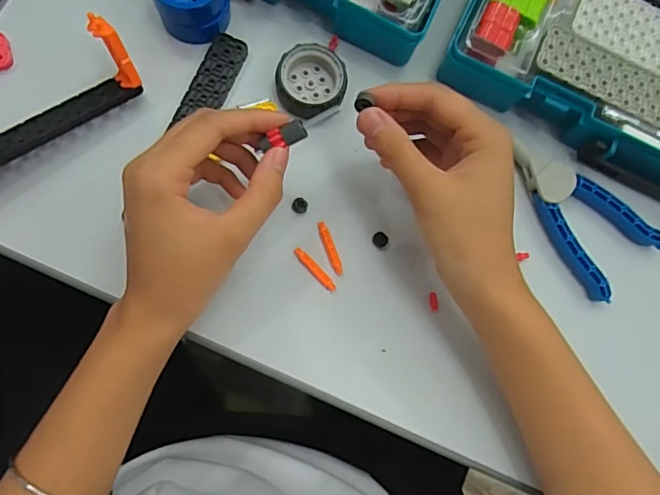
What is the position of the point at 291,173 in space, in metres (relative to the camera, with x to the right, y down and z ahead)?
(-0.027, -0.051, 0.349)

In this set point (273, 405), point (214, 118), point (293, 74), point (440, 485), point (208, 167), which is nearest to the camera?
point (214, 118)

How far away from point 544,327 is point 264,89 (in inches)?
9.64

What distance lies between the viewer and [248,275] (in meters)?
0.338

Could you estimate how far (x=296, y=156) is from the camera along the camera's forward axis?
0.351 m

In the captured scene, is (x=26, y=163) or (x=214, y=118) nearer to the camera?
(x=214, y=118)

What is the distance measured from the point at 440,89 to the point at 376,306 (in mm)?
144

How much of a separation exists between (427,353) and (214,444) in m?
0.202

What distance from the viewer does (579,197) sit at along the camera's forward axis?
36.3 cm

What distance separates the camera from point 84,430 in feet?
0.919

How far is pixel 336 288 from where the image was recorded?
1.114 ft

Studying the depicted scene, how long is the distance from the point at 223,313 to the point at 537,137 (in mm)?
263

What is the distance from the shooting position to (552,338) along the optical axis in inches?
11.20

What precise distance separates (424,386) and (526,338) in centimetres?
8.3

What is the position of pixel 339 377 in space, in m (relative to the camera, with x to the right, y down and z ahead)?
(0.006, 0.085, 0.332)

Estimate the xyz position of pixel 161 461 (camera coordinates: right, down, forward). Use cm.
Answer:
(-12.8, 16.3, 38.4)

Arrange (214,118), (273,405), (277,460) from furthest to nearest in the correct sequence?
(273,405) → (277,460) → (214,118)

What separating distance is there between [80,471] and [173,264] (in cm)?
13.2

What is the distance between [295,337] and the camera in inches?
13.15

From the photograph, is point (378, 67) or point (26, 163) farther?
point (378, 67)

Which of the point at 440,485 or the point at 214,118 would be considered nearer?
the point at 214,118

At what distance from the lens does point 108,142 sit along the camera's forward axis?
1.137 feet

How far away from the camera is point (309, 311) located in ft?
1.105
